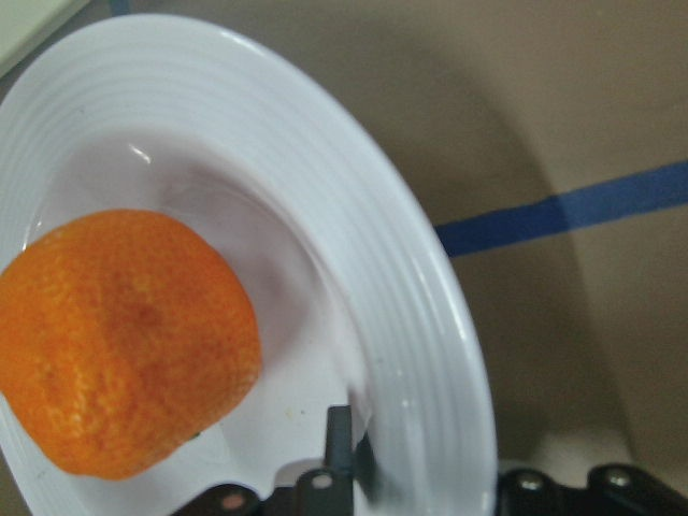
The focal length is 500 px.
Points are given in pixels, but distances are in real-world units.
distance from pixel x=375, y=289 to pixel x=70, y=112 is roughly 5 inches
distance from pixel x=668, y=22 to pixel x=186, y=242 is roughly 5 inches
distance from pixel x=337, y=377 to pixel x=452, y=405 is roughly 2 inches
